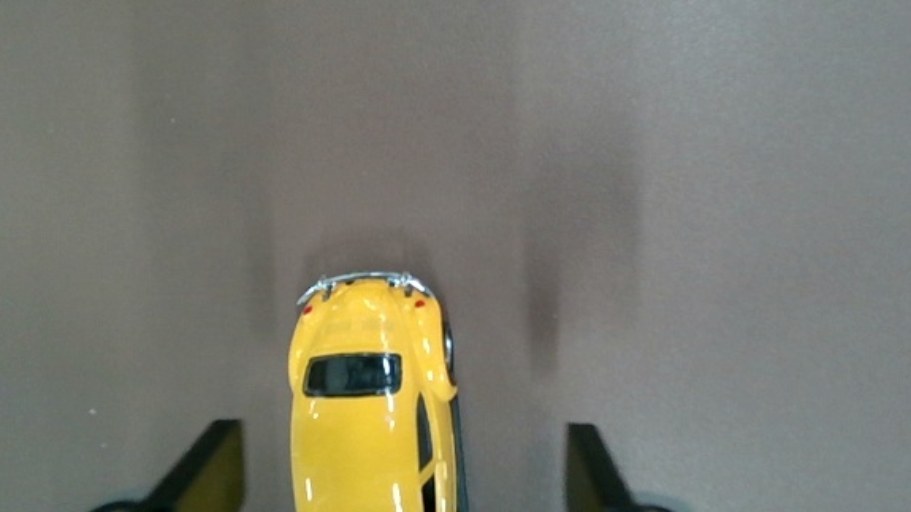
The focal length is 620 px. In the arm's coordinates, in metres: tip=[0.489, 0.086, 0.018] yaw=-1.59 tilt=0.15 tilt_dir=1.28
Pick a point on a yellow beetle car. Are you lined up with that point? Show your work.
Yellow beetle car: pixel (377, 462)
Going straight down, the gripper lands at: (410, 442)
Gap right in the image ≈ -0.006 m
Gap up in the image ≈ 0.000 m
Image right, in the arm's axes = (cos(yaw), sin(yaw)) = (cos(-1.59), sin(-1.59)) = (-0.019, -1.000)
Image up, in the arm's axes = (-sin(yaw), cos(yaw)) = (1.000, -0.019)
Move = gap right * image right + gap up * image up = -0.006 * (-0.019, -1.000) + 0.000 * (1.000, -0.019) = (0.000, 0.006) m
New position = tip + move = (0.489, 0.086) + (0.000, 0.006) = (0.489, 0.092) m
Length of the move = sqrt(0.000^2 + 0.006^2) = 0.006 m
Lined up (within 0.02 m)? 0.006 < 0.02, so yes
